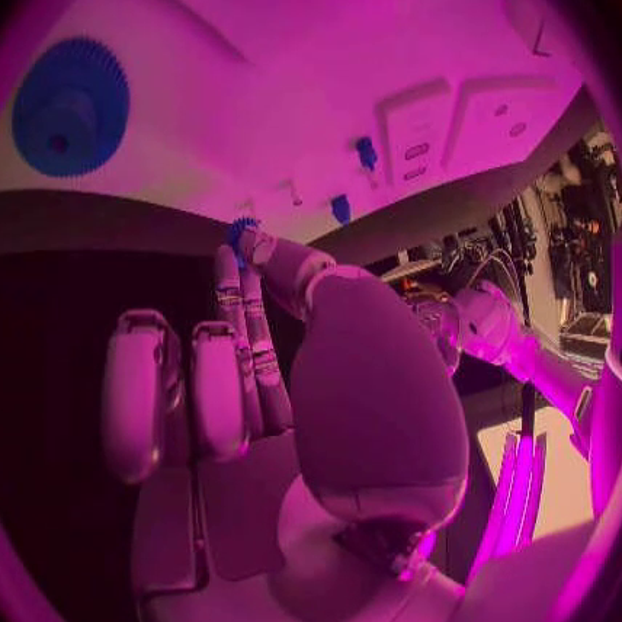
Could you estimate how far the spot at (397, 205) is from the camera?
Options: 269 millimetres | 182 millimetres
269 millimetres
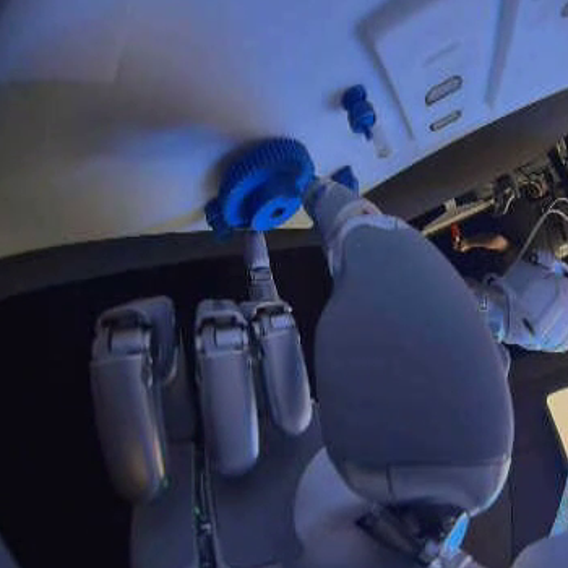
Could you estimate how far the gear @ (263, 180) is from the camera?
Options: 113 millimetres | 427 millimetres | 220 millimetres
113 millimetres
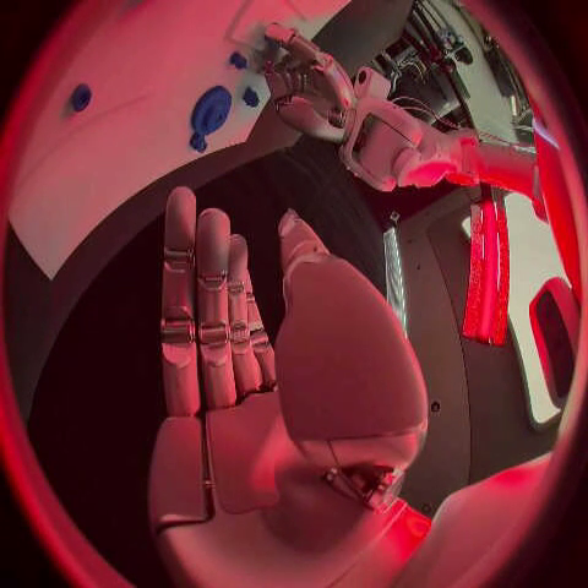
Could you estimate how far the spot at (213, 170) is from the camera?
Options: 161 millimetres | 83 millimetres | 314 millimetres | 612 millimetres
314 millimetres
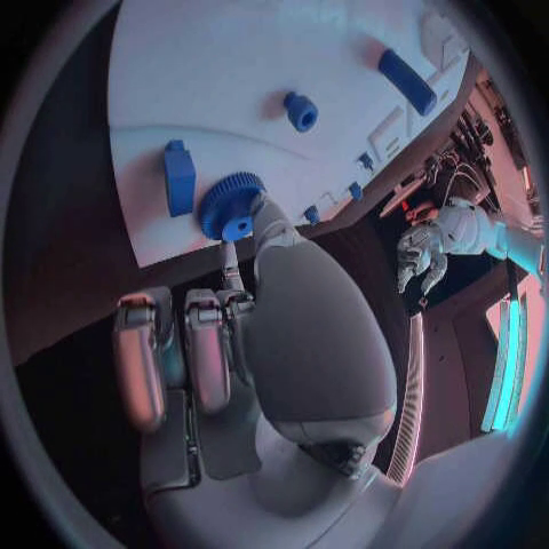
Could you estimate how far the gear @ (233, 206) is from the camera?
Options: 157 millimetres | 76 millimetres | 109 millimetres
109 millimetres
